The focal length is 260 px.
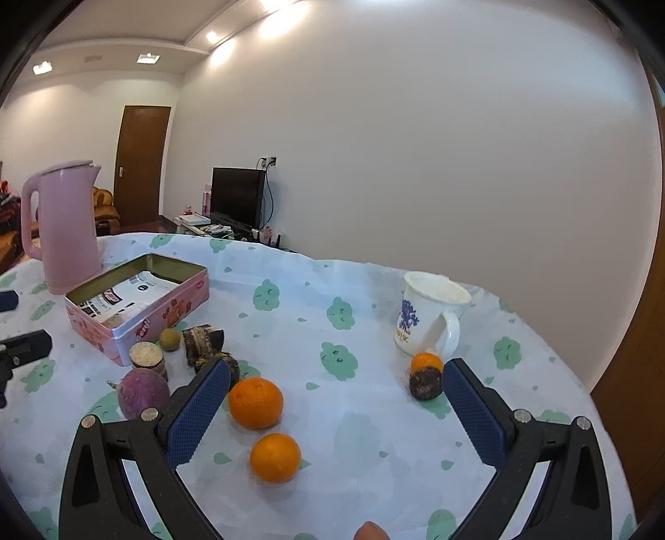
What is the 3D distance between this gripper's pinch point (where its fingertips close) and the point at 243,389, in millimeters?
110

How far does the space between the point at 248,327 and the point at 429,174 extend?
120.8 centimetres

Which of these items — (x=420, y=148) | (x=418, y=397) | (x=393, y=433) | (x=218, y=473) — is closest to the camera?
(x=218, y=473)

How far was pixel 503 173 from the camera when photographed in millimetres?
948

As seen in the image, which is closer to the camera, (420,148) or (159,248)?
(159,248)

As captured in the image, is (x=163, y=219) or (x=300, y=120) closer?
(x=300, y=120)

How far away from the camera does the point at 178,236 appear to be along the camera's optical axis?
436mm

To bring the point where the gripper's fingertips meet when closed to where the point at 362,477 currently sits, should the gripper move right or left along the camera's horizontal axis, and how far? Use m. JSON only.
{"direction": "right", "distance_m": 0.020}

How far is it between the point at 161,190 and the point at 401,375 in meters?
4.673

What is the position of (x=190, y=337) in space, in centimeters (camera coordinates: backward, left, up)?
(-23.1, 15.0, -5.3)

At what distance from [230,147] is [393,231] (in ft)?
6.038

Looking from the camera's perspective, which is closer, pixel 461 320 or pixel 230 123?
pixel 461 320

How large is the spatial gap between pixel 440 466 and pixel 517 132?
137.6 centimetres

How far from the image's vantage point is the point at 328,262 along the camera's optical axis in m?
0.450

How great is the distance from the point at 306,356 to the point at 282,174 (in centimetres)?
172.9

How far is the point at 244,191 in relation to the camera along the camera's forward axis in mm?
1794

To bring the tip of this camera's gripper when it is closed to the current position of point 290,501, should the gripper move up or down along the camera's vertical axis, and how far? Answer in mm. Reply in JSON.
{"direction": "down", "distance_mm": 119}

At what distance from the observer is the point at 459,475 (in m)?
0.162

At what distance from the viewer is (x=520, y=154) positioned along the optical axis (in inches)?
34.05

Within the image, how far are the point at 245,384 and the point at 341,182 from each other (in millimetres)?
1461

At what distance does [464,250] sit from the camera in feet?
3.777

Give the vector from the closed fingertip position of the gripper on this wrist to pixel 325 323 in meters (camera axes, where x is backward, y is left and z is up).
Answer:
(-0.246, 0.017, -0.019)

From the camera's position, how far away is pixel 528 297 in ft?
3.280

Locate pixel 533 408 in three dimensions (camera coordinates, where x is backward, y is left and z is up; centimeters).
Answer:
(-21.3, -23.9, -14.7)

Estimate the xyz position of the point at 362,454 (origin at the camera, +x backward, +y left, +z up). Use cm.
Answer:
(-18.4, -2.3, -14.4)

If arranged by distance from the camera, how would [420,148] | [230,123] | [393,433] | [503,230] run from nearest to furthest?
[393,433] < [503,230] < [420,148] < [230,123]

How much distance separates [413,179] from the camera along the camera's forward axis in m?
1.220
